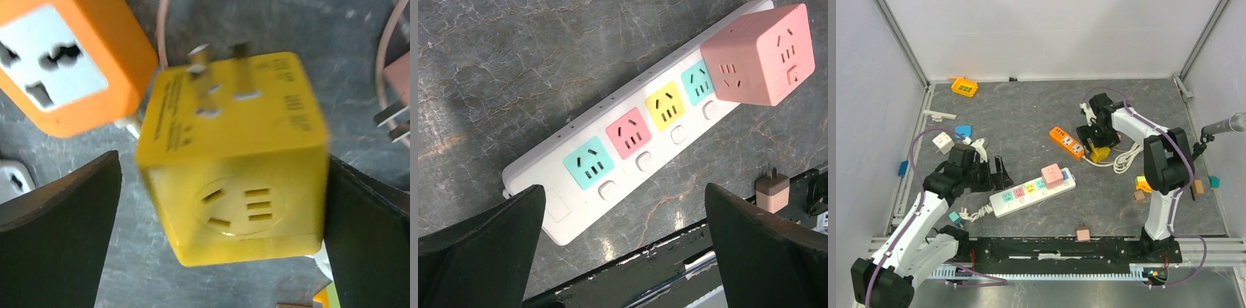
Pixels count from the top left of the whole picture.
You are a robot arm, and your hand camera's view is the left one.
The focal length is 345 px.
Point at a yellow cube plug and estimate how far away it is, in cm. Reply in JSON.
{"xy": [233, 165], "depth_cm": 10.4}
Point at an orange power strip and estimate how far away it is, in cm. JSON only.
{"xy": [43, 61], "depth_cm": 12.0}
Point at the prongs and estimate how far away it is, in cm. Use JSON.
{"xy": [244, 73], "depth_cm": 13.5}
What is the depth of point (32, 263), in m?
0.078
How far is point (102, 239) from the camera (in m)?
0.123
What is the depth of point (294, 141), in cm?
10.3
